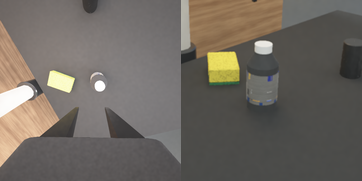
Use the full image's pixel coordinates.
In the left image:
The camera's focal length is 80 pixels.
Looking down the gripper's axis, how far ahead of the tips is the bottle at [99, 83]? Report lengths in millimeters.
76 mm
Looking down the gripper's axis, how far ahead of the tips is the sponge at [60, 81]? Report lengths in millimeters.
159 mm
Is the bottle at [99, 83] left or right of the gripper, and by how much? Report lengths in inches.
Right 0.8 in
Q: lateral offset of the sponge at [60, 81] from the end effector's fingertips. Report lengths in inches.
Left 4.8 in
